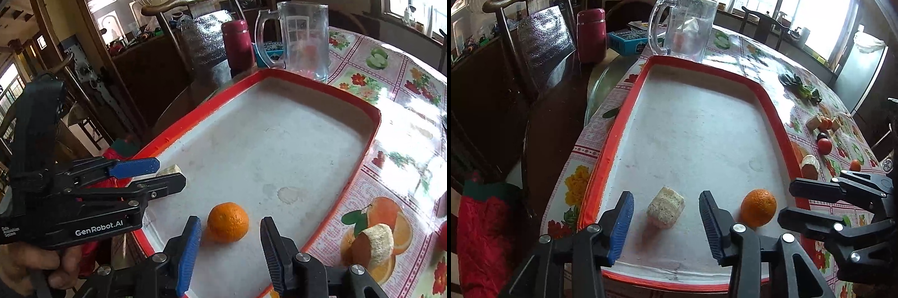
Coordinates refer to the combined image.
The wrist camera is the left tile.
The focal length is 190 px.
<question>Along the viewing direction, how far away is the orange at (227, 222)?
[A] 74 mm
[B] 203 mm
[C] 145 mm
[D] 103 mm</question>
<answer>C</answer>
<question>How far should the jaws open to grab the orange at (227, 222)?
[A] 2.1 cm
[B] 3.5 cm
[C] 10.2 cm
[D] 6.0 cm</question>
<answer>B</answer>
